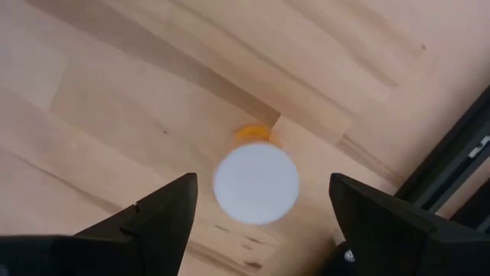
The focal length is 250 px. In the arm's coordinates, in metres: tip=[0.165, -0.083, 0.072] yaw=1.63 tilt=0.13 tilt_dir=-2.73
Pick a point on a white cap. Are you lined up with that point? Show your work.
White cap: at (256, 175)
Going straight down, the gripper lands at: (265, 165)
Error right in the image: about -0.004 m
Error up in the image: about -0.006 m
Image right, in the arm's axes = (cos(yaw), sin(yaw)) = (cos(1.63), sin(1.63)) = (-0.059, 0.998)
Image up, in the arm's axes = (-sin(yaw), cos(yaw)) = (-0.998, -0.059)
Move = error right * image right + error up * image up = -0.004 * (-0.059, 0.998) + (-0.006) * (-0.998, -0.059) = (0.006, -0.004) m
Target = tip + move = (0.165, -0.083) + (0.006, -0.004) = (0.171, -0.087) m
Length of the move = sqrt(0.006^2 + (-0.004)^2) = 0.007 m
Lined up (within 0.02 m)? 0.007 < 0.02, so yes
